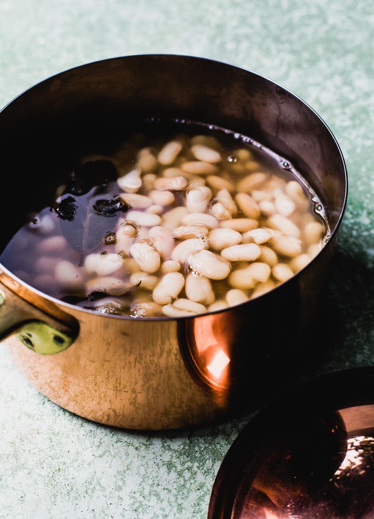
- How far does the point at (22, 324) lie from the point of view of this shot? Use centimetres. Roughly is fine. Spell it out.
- twenty-seven centimetres
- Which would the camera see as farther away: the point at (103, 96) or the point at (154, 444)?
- the point at (103, 96)
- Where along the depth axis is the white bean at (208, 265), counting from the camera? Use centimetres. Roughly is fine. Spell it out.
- thirty-four centimetres
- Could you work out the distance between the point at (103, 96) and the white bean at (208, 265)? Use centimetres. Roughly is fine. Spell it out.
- eleven centimetres
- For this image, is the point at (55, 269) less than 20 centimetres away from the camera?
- no
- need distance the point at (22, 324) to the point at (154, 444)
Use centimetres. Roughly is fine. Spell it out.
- eight centimetres
